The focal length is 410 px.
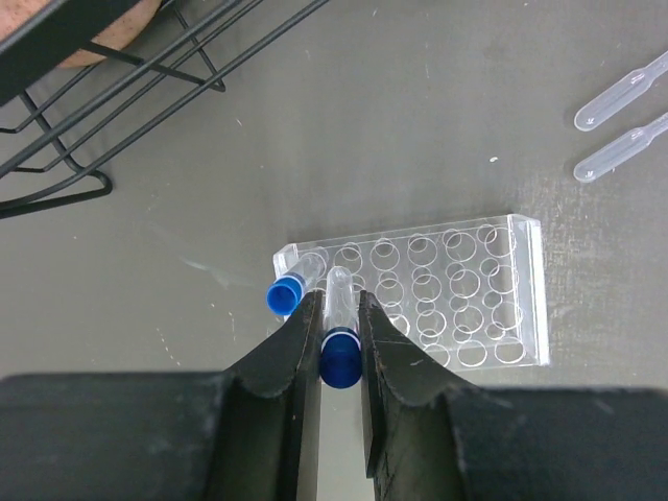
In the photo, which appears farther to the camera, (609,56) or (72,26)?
(609,56)

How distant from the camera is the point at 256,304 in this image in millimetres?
254

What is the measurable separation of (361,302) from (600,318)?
0.581 ft

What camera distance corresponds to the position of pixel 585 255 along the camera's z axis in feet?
0.744

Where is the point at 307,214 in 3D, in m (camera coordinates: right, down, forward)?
(-0.019, -0.022, 0.240)

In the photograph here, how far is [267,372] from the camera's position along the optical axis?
3.07 inches

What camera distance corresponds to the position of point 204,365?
0.266 meters

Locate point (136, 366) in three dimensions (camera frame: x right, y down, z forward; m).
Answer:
(-0.136, 0.078, 0.272)

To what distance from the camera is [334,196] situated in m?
0.236

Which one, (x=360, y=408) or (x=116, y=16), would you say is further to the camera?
(x=360, y=408)

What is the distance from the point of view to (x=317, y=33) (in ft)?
0.723

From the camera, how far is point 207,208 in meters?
0.245

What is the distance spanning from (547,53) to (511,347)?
0.534 feet

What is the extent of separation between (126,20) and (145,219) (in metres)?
0.110

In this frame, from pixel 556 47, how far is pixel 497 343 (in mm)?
165

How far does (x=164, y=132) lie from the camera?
0.240 metres

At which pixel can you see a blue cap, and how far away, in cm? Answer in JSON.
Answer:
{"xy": [340, 356], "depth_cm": 11.5}

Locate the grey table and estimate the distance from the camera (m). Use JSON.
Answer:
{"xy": [416, 125], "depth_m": 0.224}
